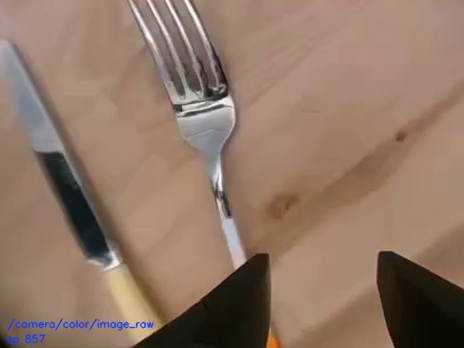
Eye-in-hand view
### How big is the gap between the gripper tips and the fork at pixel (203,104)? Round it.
10 cm

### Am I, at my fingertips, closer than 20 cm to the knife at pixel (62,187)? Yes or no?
yes

